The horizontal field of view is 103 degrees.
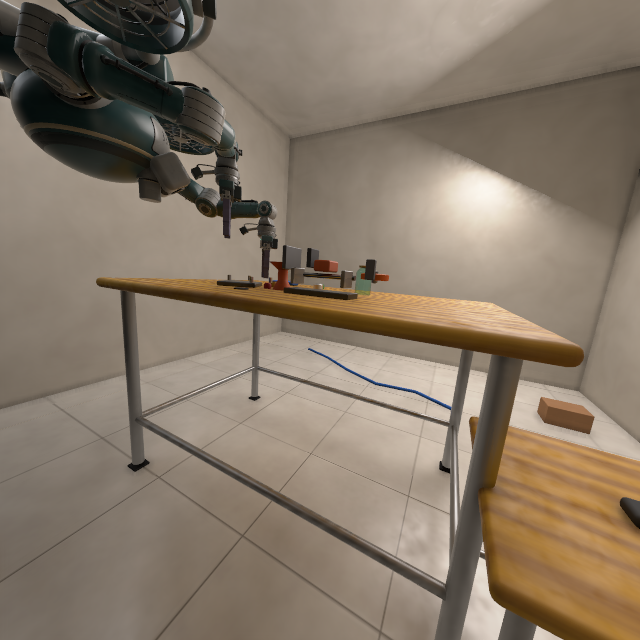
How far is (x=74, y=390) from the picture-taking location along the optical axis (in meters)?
1.624

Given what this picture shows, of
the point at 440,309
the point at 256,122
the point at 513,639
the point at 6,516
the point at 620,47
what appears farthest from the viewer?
the point at 256,122

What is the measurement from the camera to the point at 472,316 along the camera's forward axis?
0.548 meters

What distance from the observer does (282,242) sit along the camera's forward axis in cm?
336.1

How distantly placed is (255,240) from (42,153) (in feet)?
5.631

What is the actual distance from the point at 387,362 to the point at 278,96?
2823 mm

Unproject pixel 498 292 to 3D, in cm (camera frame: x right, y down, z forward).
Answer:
(169.1, -26.1, 239.0)

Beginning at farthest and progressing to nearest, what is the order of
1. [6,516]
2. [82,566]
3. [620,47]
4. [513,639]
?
[620,47]
[6,516]
[82,566]
[513,639]

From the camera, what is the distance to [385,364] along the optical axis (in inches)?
100.37

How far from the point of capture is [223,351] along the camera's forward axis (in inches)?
101.83

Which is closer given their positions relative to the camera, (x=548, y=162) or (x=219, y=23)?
(x=219, y=23)

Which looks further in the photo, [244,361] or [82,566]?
[244,361]

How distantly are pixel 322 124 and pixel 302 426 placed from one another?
3.133 meters

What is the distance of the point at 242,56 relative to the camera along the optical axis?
6.571ft

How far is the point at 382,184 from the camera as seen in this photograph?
274.7cm

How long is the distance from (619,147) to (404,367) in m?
2.373

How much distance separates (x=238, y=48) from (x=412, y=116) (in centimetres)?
166.7

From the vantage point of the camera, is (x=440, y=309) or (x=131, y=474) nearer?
(x=440, y=309)

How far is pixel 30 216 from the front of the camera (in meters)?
1.371

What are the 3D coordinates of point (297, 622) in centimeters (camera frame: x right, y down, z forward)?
(-5.5, 74.6, 62.2)

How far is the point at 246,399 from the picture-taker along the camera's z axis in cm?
166.8

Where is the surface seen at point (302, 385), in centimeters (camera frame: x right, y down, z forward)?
(-13.4, 50.3, 193.6)

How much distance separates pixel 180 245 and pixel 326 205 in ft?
5.733
